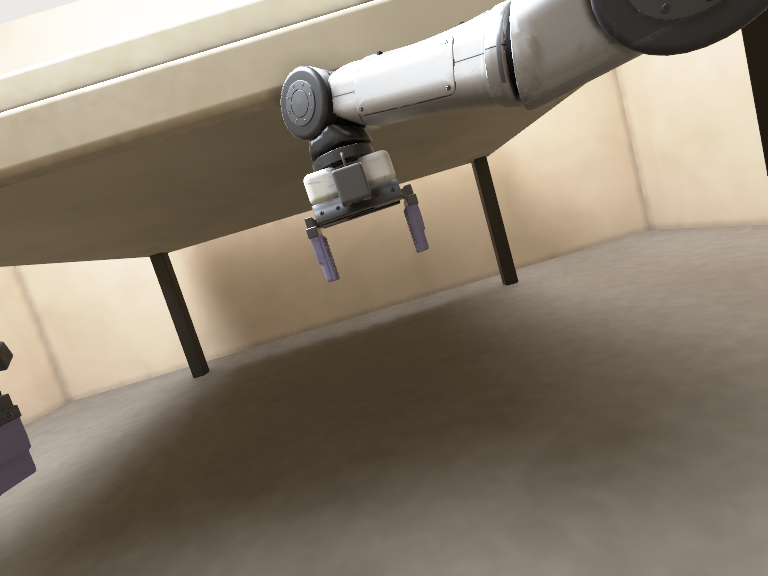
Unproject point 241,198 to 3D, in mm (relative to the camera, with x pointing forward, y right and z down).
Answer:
(1367, -473, -297)

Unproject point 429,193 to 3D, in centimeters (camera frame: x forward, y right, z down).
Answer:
(257.3, 28.4, -59.0)

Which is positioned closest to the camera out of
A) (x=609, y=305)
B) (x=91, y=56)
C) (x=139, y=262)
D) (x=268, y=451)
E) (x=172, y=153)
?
(x=91, y=56)

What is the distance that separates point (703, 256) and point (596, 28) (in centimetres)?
179.6

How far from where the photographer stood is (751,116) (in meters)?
1.78

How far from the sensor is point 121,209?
1.05 m

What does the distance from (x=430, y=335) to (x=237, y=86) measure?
4.366 feet

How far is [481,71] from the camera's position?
12.45 inches

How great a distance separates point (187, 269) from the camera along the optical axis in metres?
2.58

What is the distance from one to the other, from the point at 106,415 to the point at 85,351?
0.90 metres

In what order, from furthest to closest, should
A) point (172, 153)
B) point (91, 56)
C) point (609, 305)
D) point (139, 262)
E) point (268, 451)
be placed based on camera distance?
point (139, 262) → point (609, 305) → point (268, 451) → point (172, 153) → point (91, 56)

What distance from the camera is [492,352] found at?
1.27 m

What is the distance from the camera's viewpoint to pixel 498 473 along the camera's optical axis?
69.1 centimetres

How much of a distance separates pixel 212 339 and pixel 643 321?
2.36 m

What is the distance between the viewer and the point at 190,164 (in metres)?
0.86

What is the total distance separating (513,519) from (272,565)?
371mm

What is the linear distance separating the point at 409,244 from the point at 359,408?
5.252 ft

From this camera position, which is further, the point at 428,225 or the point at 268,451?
the point at 428,225

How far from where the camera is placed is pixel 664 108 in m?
2.24

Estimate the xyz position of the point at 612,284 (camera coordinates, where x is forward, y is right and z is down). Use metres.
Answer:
(1.633, 0.906, -0.014)

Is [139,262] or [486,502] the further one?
[139,262]

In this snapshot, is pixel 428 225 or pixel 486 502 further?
pixel 428 225

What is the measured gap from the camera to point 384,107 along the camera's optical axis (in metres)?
0.38
